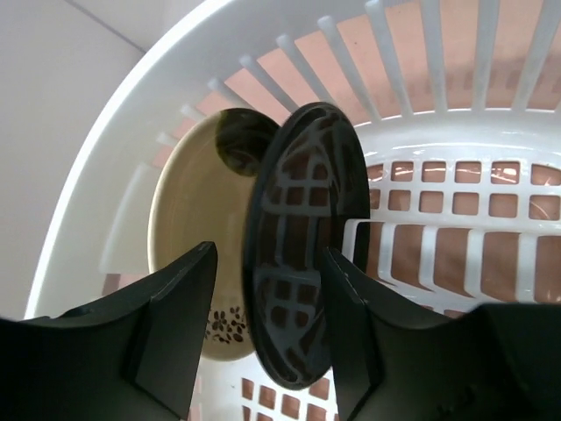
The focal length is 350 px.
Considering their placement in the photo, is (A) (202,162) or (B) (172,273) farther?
(A) (202,162)

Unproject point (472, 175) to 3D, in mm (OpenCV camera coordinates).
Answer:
(131, -26, 232)

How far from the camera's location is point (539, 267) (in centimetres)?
19.6

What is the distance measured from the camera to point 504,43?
0.155 meters

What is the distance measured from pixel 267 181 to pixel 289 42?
0.077 m

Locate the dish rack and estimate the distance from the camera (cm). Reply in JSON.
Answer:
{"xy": [115, 158], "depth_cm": 18.8}

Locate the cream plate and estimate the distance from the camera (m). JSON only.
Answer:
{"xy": [197, 211], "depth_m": 0.186}

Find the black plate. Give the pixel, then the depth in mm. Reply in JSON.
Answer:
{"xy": [302, 238], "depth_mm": 170}

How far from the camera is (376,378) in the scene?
0.064 metres

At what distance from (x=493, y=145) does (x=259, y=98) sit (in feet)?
0.510

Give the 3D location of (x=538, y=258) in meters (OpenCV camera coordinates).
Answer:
(0.149, 0.026, 0.197)

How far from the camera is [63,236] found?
0.608 feet

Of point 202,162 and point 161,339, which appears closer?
point 161,339

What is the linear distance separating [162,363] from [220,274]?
0.379ft

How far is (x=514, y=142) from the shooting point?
21.8 cm

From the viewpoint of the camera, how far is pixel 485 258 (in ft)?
0.617

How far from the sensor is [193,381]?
119 millimetres

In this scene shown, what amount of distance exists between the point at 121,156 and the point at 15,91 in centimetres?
21.6

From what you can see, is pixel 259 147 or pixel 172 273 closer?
pixel 172 273

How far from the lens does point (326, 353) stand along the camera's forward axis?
0.582 ft
